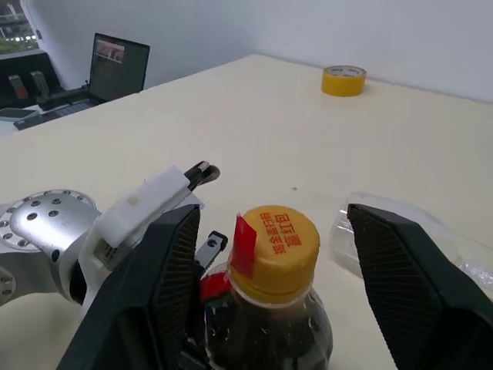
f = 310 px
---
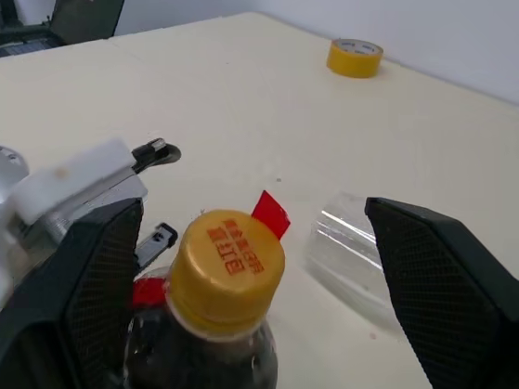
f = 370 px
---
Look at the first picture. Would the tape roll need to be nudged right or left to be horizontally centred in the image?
left
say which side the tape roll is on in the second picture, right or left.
right
